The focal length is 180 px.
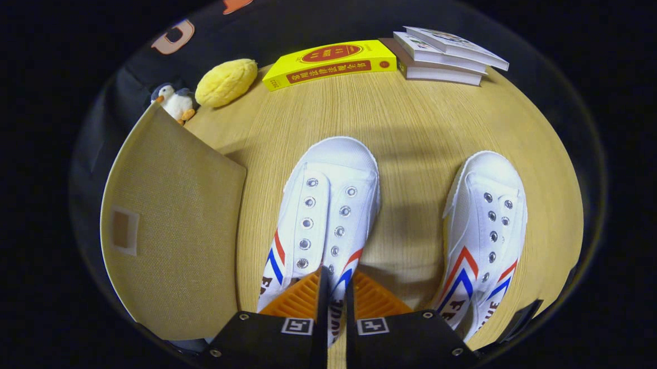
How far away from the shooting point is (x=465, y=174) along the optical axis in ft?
0.382

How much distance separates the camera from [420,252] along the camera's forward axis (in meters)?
0.134

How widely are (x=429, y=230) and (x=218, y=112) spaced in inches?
19.50

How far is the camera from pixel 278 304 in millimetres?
82

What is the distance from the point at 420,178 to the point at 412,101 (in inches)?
5.73

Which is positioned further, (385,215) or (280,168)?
(280,168)

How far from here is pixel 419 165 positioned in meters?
0.172

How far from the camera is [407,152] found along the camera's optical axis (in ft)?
0.599

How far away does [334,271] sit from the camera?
0.116 metres

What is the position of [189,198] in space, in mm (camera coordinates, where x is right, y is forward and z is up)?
(-125, 131, -12)

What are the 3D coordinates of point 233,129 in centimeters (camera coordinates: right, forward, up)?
(-17.6, 29.5, 12.0)

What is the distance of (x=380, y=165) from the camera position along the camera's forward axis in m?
0.183

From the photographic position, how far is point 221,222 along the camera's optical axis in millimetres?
165

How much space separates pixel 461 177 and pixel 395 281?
0.114m

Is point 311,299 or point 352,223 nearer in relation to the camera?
point 311,299

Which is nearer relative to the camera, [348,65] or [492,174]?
[492,174]

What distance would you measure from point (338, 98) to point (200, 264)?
30.1 centimetres

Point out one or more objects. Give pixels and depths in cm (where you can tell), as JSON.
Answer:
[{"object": "wooden table", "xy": [414, 117], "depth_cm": 20.4}, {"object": "storage box", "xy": [173, 229]}, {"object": "yellow book", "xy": [330, 64], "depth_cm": 26.5}, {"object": "small plush penguin", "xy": [174, 103]}]
